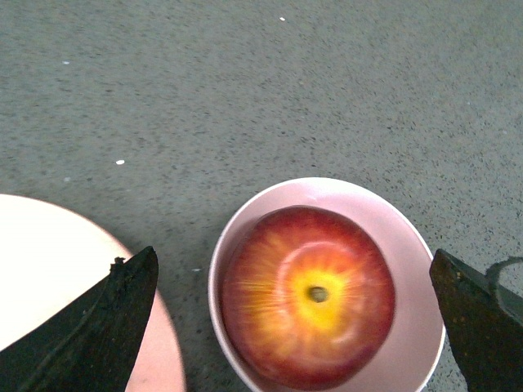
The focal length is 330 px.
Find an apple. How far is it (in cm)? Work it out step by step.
Position in the image: (307, 297)
Endpoints: (257, 373), (356, 224)
Size in the image = sqrt((356 - 257)^2 + (373 - 224)^2) = 179 px
True size ≈ 7.4 cm
Depth = focal length * true size / size in the image = 330 * 7.4 / 179 = 13.6 cm
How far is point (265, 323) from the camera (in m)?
0.124
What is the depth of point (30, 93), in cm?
23.5
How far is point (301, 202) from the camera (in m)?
0.188
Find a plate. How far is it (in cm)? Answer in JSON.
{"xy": [57, 253], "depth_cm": 16.9}
